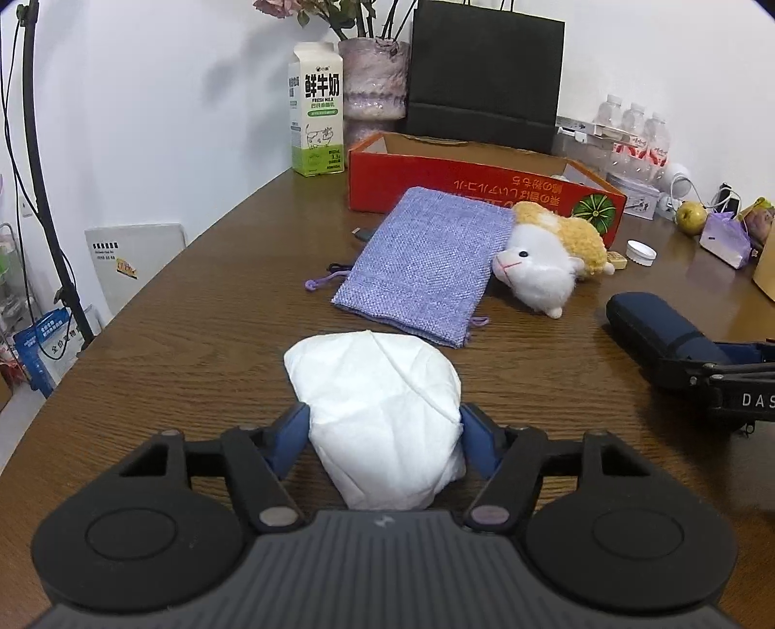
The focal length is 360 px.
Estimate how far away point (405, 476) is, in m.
0.123
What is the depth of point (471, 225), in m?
0.262
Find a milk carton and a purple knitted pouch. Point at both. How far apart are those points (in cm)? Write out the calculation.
Milk carton: at (316, 70), depth ≈ 44.9 cm
Purple knitted pouch: at (421, 276), depth ≈ 23.8 cm
Difference in the image plane ≈ 37.9 cm
Depth difference = 44.9 − 23.8 = 21.1 cm
Distance = √(difference in the image plane² + depth difference²) = √(37.9² + 21.1²) = 43.4 cm
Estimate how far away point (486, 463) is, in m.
0.106
